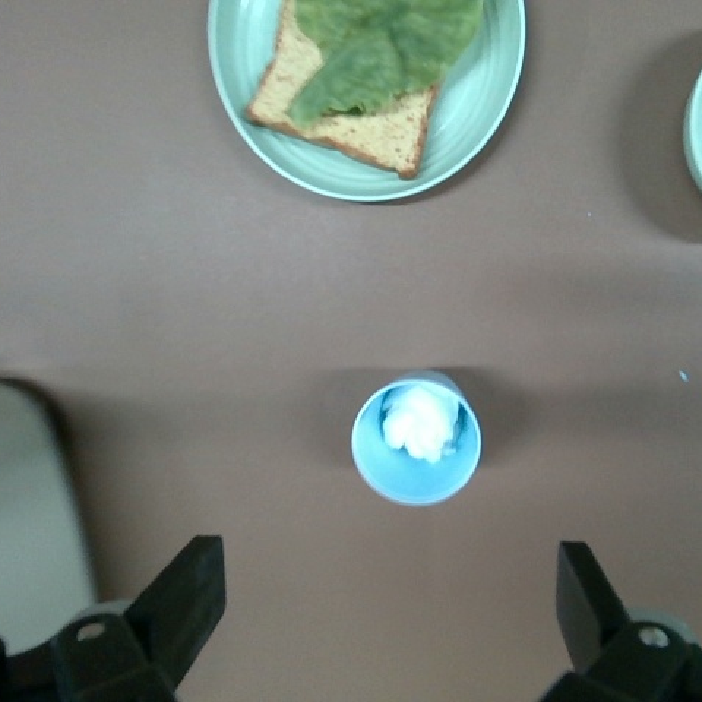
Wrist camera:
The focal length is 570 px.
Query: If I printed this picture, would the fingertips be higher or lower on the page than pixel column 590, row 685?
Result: higher
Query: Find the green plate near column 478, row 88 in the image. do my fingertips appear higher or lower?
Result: lower
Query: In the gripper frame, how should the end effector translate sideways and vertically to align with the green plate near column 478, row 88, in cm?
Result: right by 4.4 centimeters / up by 22.0 centimeters
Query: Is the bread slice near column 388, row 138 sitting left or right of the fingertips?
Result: left
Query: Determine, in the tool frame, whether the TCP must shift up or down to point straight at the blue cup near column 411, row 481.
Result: down
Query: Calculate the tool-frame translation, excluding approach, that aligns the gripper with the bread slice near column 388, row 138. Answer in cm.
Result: left by 1.5 centimeters / up by 18.4 centimeters
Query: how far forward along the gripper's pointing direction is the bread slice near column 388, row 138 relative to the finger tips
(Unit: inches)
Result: about 8.4 inches
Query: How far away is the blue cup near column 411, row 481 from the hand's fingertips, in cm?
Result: about 20.4 centimeters
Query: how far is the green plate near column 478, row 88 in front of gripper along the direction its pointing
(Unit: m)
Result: about 0.226 meters
